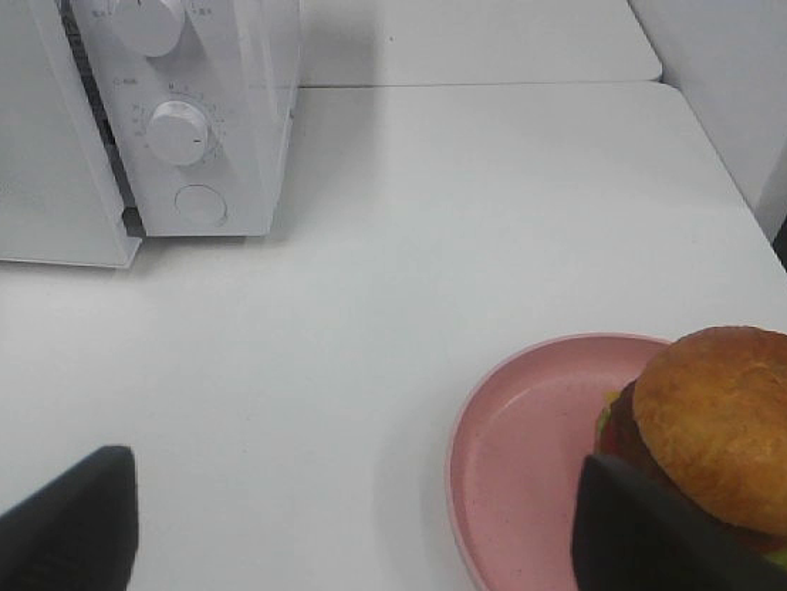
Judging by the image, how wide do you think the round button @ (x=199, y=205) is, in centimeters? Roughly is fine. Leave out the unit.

4

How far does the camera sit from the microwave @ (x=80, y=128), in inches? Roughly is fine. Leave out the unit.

17

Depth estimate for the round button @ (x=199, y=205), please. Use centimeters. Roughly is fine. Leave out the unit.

50

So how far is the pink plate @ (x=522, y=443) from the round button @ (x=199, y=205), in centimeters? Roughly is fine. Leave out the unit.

27

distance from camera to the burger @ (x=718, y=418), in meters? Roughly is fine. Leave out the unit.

0.29

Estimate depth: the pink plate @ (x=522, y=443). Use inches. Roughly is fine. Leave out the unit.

15

